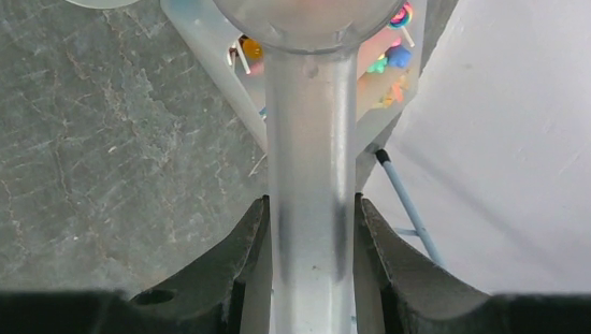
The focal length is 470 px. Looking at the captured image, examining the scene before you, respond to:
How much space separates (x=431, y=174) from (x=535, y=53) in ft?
0.867

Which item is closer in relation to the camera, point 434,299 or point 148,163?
point 434,299

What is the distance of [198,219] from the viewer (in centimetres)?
45.6

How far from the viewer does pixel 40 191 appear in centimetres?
28.4

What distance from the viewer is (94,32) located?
0.238m

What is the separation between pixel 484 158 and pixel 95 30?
59.6 cm

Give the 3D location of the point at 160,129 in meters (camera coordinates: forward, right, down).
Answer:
(0.325, -0.093, -0.026)

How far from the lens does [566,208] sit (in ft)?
2.072

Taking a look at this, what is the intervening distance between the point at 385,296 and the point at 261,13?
2.80 inches

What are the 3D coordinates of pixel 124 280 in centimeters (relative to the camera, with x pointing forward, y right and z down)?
(43.1, -15.5, 10.3)

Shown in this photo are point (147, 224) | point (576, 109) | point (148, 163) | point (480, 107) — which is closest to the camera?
point (148, 163)

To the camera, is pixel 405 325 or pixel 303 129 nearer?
pixel 405 325

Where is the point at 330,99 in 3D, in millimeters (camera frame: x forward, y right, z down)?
(120, 9, -18)

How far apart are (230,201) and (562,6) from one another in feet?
1.467

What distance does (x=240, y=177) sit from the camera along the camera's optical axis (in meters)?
0.464

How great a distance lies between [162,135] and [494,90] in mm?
483

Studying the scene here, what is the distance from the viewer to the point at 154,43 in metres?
0.271

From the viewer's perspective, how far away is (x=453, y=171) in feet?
2.409

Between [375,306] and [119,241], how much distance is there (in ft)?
1.090

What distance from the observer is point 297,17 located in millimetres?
111

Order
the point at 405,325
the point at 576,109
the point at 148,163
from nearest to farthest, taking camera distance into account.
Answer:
the point at 405,325 → the point at 148,163 → the point at 576,109

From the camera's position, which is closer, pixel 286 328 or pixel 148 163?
pixel 286 328

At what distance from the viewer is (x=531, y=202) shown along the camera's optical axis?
66.5 centimetres
